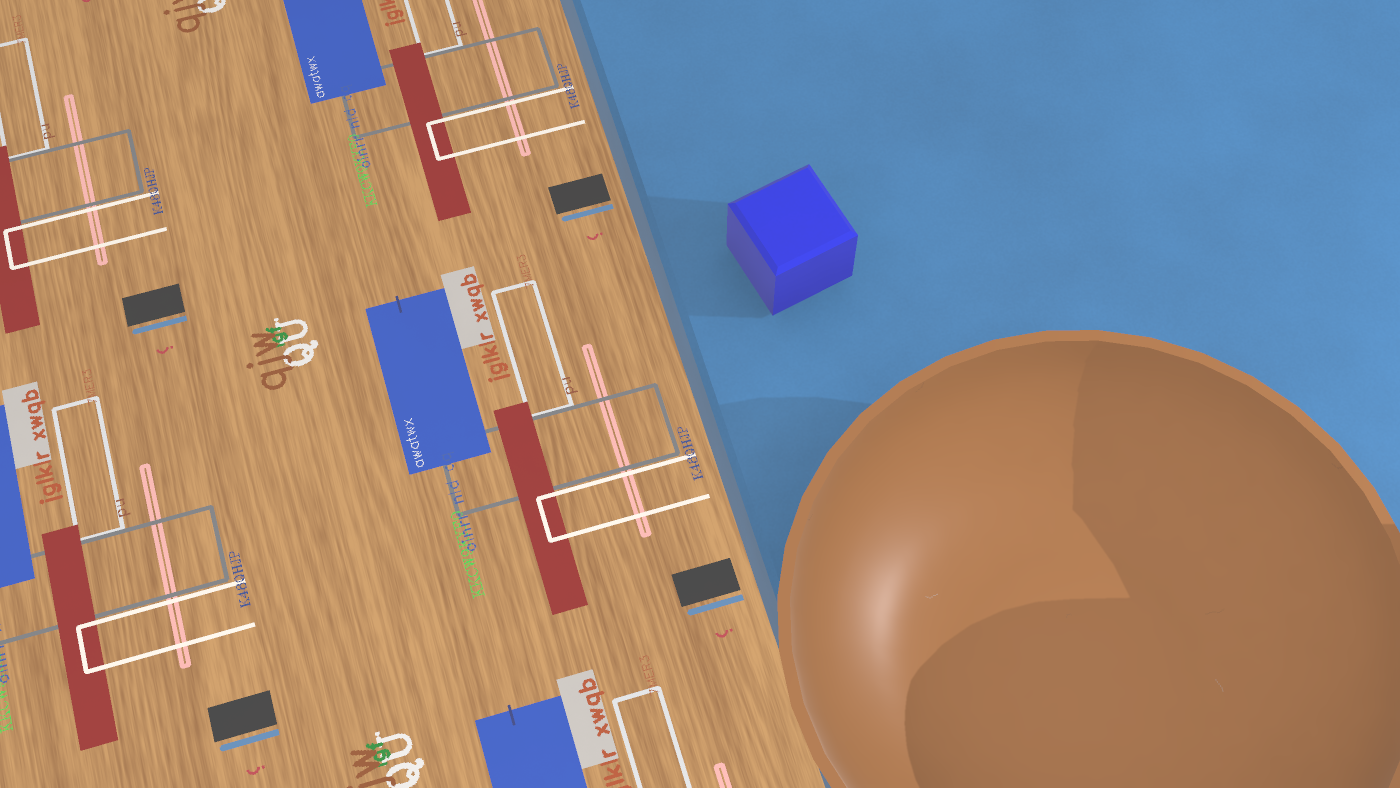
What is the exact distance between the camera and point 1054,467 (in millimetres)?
525

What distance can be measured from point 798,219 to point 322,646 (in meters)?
0.749

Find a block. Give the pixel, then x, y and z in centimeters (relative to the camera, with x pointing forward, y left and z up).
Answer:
(791, 239), at (53.6, -2.4, 4.1)

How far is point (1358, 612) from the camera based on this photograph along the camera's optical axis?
1.623 feet

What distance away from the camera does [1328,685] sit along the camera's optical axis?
0.494m

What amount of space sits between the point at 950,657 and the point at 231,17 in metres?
1.035

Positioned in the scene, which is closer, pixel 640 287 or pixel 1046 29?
pixel 1046 29

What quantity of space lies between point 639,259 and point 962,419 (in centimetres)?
82.4

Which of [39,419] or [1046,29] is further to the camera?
[39,419]

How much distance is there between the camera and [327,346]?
51.22 inches

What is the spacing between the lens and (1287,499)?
509 mm

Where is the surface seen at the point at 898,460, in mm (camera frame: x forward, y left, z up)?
(513, -50, -17)

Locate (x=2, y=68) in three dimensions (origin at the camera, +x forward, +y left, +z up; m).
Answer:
(1.392, 0.480, 0.224)

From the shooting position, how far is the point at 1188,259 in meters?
0.562

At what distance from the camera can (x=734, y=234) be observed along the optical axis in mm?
550

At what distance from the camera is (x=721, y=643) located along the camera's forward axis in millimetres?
1217

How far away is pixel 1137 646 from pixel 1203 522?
0.037 metres

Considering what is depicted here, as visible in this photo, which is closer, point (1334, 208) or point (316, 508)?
point (1334, 208)
